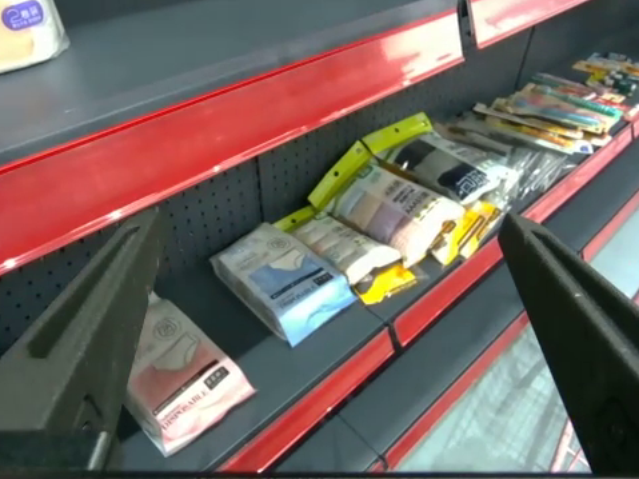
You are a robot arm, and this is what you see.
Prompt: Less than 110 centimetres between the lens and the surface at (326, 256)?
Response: Yes.

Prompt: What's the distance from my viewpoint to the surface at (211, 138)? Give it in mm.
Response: 234

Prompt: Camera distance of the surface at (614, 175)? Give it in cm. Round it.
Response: 156

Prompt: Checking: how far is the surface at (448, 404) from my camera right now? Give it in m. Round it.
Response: 0.99

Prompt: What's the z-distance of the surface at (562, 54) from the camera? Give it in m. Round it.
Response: 1.28

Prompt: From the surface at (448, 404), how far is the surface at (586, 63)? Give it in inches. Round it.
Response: 42

